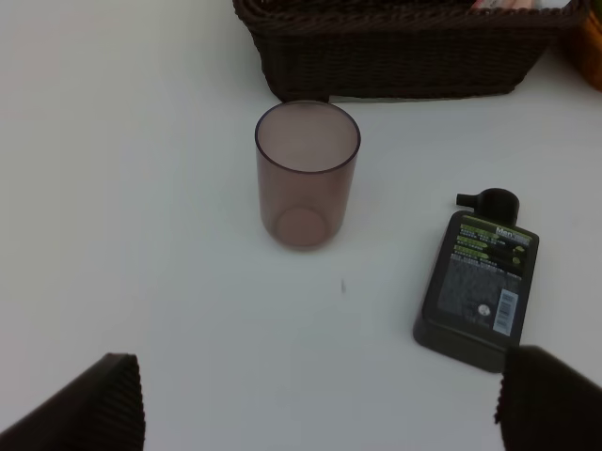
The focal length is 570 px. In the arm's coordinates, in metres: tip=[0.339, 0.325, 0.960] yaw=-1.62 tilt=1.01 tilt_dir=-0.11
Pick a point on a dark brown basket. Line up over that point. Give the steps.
Dark brown basket: at (369, 49)
Where the gripper would land: below the image
Error right in the image ≈ 0.068 m
Error up in the image ≈ 0.343 m
Image right, in the arm's axes = (cos(yaw), sin(yaw)) = (cos(-1.62), sin(-1.62)) = (-0.049, -0.999)
Image up, in the arm's axes = (-sin(yaw), cos(yaw)) = (0.999, -0.049)
Move = error right × image right + error up × image up = 0.068 × (-0.049, -0.999) + 0.343 × (0.999, -0.049) = (0.339, -0.085) m
Target = tip + move = (0.339, 0.325) + (0.339, -0.085) = (0.678, 0.240) m
Distance to move = √(0.339² + (-0.085)²) = 0.349 m
Already lined up (within 0.02 m)? 0.349 ≥ 0.02, so no
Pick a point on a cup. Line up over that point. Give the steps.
Cup: at (308, 140)
Where the gripper would land: below the image
Error right in the image ≈ 0.016 m
Error up in the image ≈ 0.242 m
Image right, in the arm's axes = (cos(yaw), sin(yaw)) = (cos(-1.62), sin(-1.62)) = (-0.049, -0.999)
Image up, in the arm's axes = (-sin(yaw), cos(yaw)) = (0.999, -0.049)
Move = error right × image right + error up × image up = 0.016 × (-0.049, -0.999) + 0.242 × (0.999, -0.049) = (0.241, -0.028) m
Target = tip + move = (0.339, 0.325) + (0.241, -0.028) = (0.580, 0.297) m
Distance to move = √(0.241² + (-0.028)²) = 0.243 m
Already lined up (within 0.02 m)? 0.243 ≥ 0.02, so no
